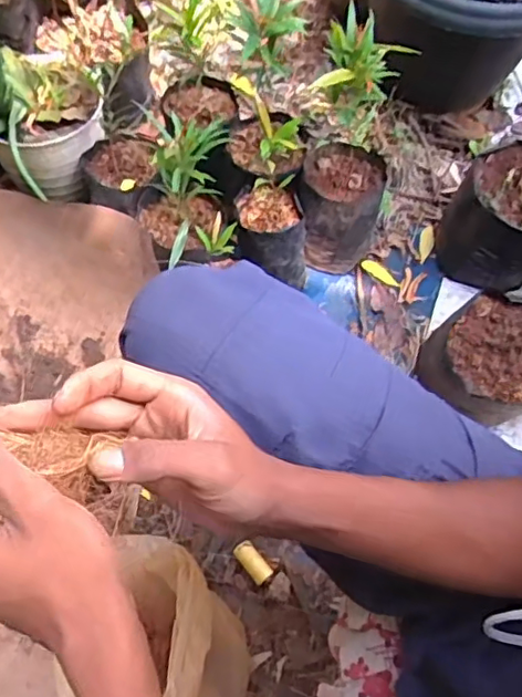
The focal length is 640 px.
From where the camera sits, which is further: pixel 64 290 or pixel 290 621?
pixel 64 290

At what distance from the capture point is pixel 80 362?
34.45 inches

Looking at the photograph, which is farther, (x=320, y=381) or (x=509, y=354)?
(x=509, y=354)

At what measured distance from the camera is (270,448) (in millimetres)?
408

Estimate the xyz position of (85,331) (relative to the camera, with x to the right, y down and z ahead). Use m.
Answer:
(-0.253, -0.024, 0.917)

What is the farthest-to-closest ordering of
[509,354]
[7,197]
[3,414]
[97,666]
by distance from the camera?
1. [7,197]
2. [509,354]
3. [3,414]
4. [97,666]

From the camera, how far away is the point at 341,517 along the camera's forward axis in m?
0.372

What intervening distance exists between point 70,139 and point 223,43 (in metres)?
0.456

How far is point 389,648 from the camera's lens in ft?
1.924

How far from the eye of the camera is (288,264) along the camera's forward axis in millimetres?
860

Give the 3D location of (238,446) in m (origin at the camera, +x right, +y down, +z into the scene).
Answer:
(-0.012, 0.052, 0.340)

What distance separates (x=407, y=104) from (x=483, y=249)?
33.0cm

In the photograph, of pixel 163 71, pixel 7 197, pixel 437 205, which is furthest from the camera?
pixel 163 71

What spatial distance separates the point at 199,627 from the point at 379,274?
1.861ft

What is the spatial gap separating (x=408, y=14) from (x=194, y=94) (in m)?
0.307

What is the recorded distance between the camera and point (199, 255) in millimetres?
775

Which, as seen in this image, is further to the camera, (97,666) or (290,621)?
(290,621)

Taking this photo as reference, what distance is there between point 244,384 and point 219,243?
31.1cm

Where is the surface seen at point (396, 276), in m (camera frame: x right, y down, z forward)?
(0.198, -0.106, 0.954)

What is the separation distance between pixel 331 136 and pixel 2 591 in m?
0.912

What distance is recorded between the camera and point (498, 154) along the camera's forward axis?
0.851 metres

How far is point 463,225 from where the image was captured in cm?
84.0

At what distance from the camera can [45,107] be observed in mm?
857
